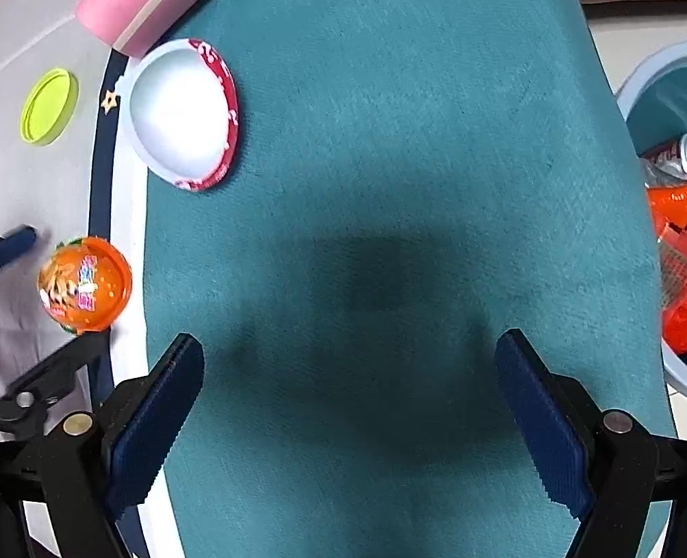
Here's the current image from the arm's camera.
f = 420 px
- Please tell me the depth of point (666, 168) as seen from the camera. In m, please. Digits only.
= 0.245
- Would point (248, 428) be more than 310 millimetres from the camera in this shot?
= nope
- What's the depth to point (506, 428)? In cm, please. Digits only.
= 13.5
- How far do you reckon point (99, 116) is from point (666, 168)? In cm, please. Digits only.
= 39.7
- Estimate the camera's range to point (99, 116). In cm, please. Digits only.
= 20.7
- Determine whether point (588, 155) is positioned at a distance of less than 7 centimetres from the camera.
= nope
